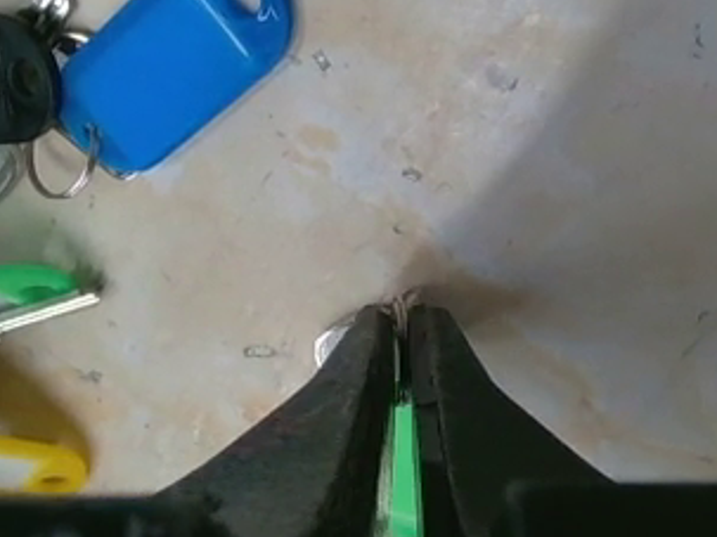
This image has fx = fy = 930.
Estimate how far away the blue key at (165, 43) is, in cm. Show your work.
Real size ≈ 2.2 cm
Endpoints: (127, 2), (227, 109)
Apparent size = √((227 − 127)² + (109 − 2)²) = 146 px
Depth = focal length × real size / apparent size = 930 × 2.2 / 146 = 14.0 cm
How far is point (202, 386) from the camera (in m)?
0.178
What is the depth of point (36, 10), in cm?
15.3
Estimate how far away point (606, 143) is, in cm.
13.2
